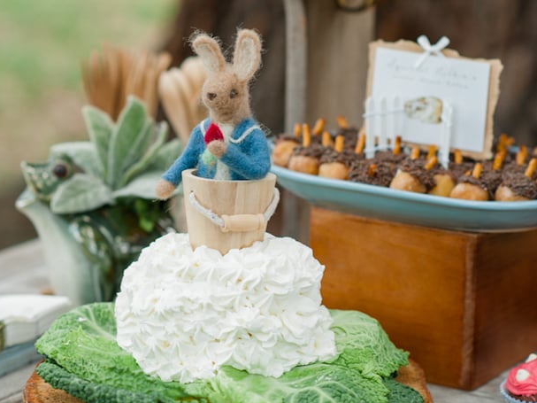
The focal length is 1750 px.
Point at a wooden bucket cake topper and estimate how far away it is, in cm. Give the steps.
Position in the image: (226, 153)
Edges: (222, 253), (240, 30)
Size in pixels = √((240 - 222)² + (253 - 30)²) = 224 px
Real size ≈ 16.9 cm
Distance from the camera = focal length × real size / size in pixels = 1750 × 16.9 / 224 = 132.0 cm
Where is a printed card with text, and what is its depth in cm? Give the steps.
Position in the image: (433, 94)
Edges: (370, 69), (493, 121)
Size in pixels = √((493 - 370)² + (121 - 69)²) = 134 px
Real size ≈ 11.6 cm
Distance from the camera = focal length × real size / size in pixels = 1750 × 11.6 / 134 = 151.5 cm
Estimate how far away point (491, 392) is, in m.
1.468
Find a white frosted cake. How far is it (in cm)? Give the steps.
Position in the image: (224, 308)
Edges: (115, 310), (325, 308)
Size in pixels = √((325 - 115)² + (310 - 308)²) = 210 px
Real size ≈ 15.8 cm
Distance from the camera = focal length × real size / size in pixels = 1750 × 15.8 / 210 = 131.7 cm
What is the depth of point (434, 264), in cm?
145.1
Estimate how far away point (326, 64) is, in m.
1.722
